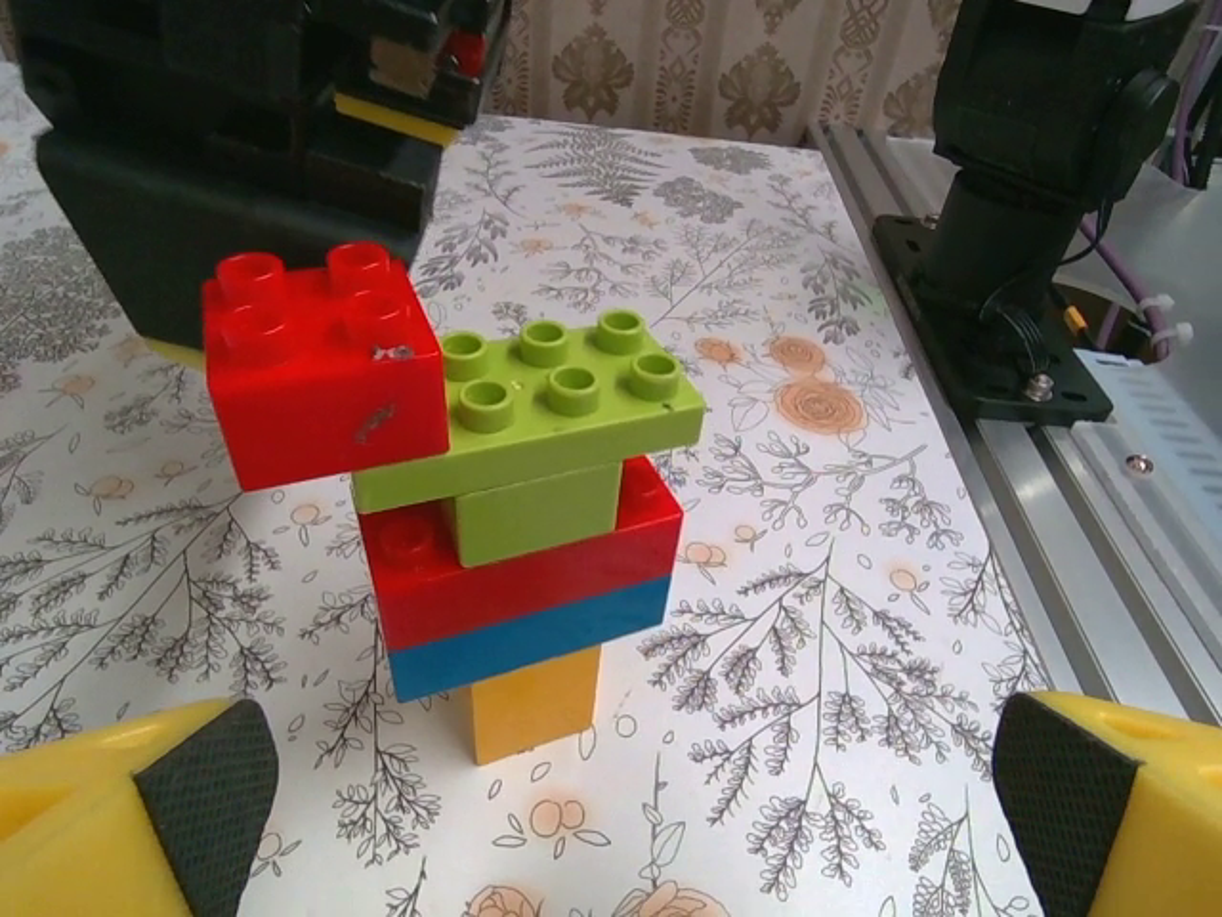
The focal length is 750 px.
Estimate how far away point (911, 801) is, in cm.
19.2
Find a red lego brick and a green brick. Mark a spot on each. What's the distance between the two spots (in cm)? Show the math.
Red lego brick: at (325, 354), depth ~ 10.2 cm
Green brick: at (545, 402), depth ~ 12.9 cm
Difference across the image ~ 2.8 cm
Depth difference = 12.9 - 10.2 = 2.7 cm
Distance = sqrt(difference across the image**2 + depth difference**2) = sqrt(2.8**2 + 2.7**2) = 3.9 cm
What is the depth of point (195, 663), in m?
0.20
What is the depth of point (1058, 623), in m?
0.24
